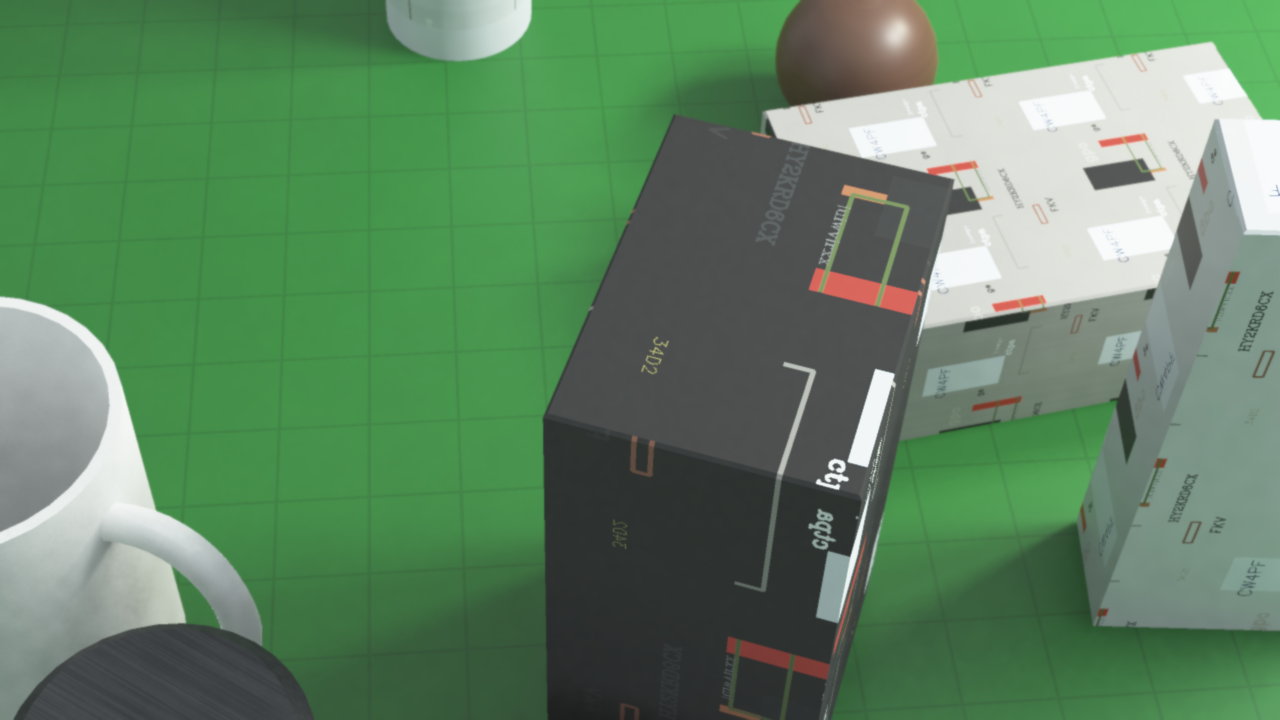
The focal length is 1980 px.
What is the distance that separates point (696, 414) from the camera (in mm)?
407

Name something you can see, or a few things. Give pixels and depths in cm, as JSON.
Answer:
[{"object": "ball", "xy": [854, 50], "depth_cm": 66.4}]

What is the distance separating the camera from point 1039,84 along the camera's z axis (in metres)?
0.646

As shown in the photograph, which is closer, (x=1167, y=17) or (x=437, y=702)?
(x=437, y=702)

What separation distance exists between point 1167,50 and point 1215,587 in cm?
19.4

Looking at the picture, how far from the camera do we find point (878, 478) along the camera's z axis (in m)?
0.452

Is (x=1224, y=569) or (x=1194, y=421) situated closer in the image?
(x=1194, y=421)

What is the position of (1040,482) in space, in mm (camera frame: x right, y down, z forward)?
(124, 38, 612)

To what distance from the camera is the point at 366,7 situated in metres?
0.745

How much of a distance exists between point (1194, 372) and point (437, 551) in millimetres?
228

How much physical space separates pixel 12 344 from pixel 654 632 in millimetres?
190

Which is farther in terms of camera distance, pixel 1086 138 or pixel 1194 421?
pixel 1086 138

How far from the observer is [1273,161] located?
1.523ft

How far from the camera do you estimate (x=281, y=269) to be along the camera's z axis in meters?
0.660

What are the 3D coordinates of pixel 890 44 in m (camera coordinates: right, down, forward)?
(0.084, -0.106, 0.665)

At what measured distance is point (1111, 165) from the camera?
0.623 metres

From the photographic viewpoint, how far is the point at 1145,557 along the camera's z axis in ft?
1.807

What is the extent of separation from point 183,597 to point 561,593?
168mm
